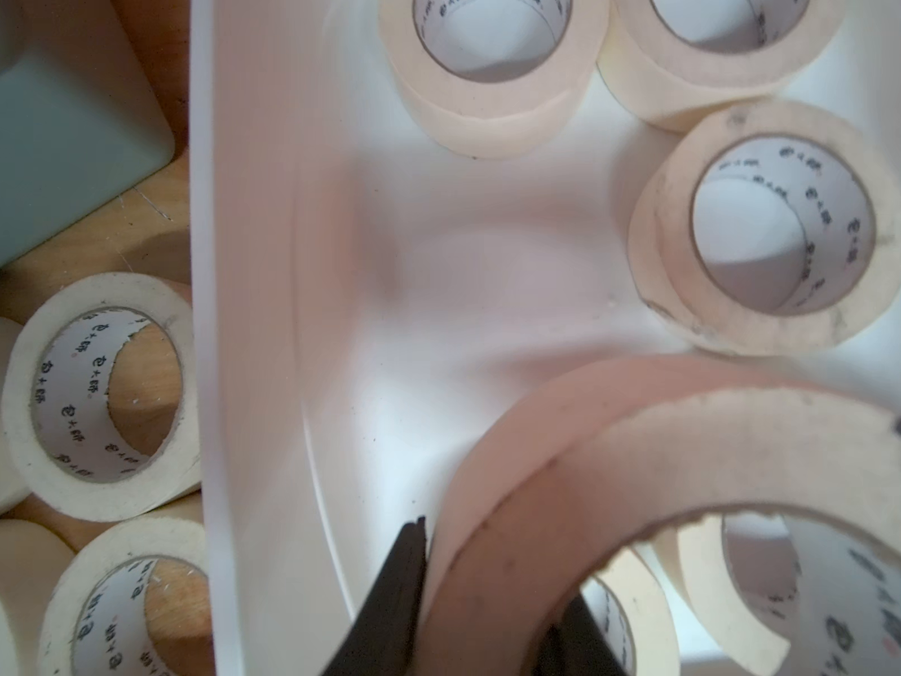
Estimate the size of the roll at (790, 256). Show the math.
Physical size ~ 8.0 cm
Edges: (678, 144), (863, 328)
Size in pixels = sqrt((863 - 678)**2 + (328 - 144)**2) = 261 px
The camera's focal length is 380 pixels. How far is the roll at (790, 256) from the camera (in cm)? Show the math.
Depth = focal length * physical size / size in pixels = 380 * 8.0 / 261 = 11.6 cm
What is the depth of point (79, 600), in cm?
13.4
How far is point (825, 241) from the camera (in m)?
0.131
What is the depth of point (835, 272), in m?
0.124
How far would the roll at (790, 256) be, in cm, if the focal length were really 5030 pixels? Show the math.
Depth = focal length * physical size / size in pixels = 5030 * 8.0 / 261 = 154.2 cm
